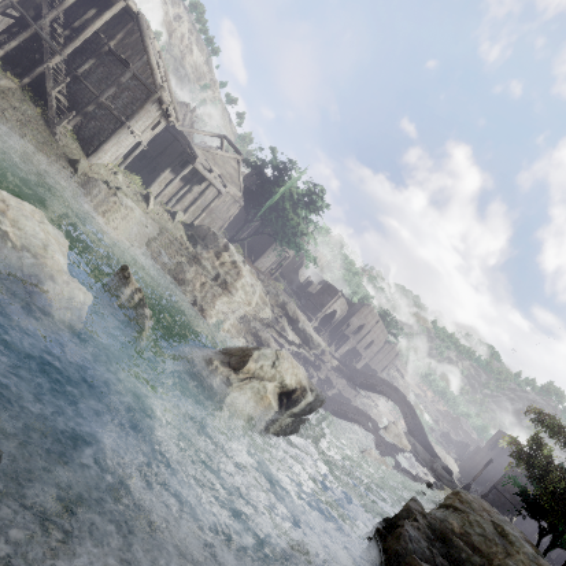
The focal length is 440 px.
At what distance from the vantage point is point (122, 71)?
2828cm

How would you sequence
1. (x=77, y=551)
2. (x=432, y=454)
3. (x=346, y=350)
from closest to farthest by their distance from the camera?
(x=77, y=551) → (x=432, y=454) → (x=346, y=350)

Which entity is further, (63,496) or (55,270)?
(55,270)

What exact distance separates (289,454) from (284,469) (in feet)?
8.29

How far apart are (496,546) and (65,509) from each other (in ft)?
49.5

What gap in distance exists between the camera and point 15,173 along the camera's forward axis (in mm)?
19492

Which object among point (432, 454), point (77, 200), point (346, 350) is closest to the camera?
point (77, 200)

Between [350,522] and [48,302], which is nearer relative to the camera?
[48,302]

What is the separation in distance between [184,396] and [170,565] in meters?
9.01

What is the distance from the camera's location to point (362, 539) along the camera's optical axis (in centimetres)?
1694

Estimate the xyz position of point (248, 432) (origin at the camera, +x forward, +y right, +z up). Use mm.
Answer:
(19154, -1460, -6106)

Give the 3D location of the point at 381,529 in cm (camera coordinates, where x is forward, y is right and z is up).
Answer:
(1616, 338, -836)

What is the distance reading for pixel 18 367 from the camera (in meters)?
9.90

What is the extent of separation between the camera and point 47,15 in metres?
25.6

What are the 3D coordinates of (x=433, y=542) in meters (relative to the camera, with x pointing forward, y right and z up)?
(16.22, 5.18, -8.79)

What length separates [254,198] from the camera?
49074 millimetres

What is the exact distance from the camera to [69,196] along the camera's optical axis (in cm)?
2296

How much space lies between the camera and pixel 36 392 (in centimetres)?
968

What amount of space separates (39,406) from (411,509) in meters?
13.7

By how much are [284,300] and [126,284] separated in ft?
104

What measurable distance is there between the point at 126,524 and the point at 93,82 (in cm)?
2849

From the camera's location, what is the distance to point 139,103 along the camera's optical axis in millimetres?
28355

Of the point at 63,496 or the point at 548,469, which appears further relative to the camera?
the point at 548,469
